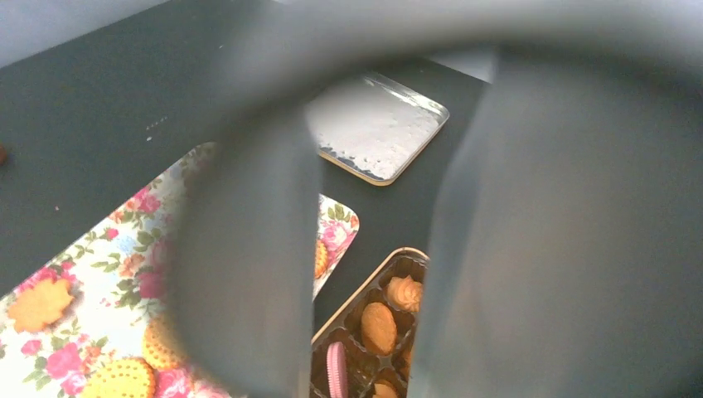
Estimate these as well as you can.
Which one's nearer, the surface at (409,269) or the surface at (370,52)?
Pretty sure it's the surface at (409,269).
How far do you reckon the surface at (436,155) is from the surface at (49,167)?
approx 17.7 in
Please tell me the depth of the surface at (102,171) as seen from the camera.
About 15.6 in.
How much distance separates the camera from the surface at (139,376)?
The camera is 10.3 in from the surface at (139,376).
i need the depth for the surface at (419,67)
That's 23.0 in.
